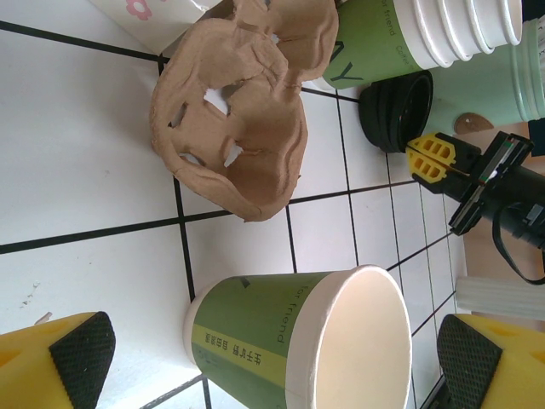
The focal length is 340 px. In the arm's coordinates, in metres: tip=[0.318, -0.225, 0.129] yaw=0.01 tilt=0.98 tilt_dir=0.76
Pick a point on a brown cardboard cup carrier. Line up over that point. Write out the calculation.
Brown cardboard cup carrier: pixel (222, 53)
Where the gripper would land: (107, 294)
Error right in the image ≈ 0.045 m
Error up in the image ≈ 0.142 m
Image right, in the arm's axes = (cos(yaw), sin(yaw)) = (cos(0.01), sin(0.01)) = (1.000, 0.010)
Image up, in the arm's axes = (-sin(yaw), cos(yaw)) = (-0.010, 1.000)
Move = error right × image right + error up × image up = 0.045 × (1.000, 0.010) + 0.142 × (-0.010, 1.000) = (0.044, 0.142) m
Goal = tip + move = (0.318, -0.225) + (0.044, 0.142) = (0.362, -0.083) m
Length of the move = √(0.044² + 0.142²) = 0.149 m
Already lined up (within 0.02 m)? 0.149 ≥ 0.02, so no
